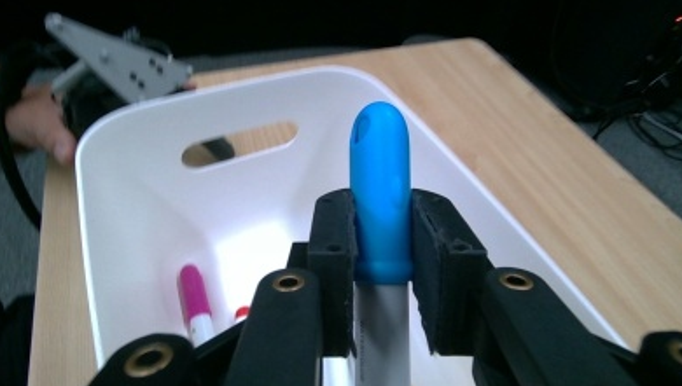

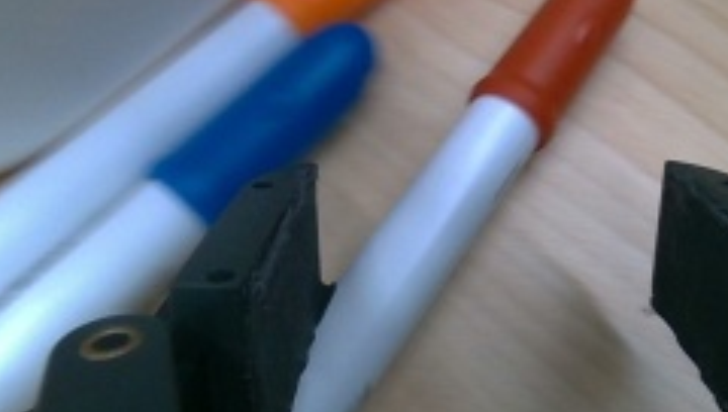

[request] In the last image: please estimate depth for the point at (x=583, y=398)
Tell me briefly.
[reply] The camera is 110 mm from the point at (x=583, y=398).
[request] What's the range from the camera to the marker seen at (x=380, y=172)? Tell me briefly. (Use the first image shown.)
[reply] About 104 mm.
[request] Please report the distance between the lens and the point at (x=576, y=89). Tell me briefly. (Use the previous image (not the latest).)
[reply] It's about 1516 mm away.
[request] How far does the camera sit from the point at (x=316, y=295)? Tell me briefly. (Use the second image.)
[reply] It's about 103 mm away.
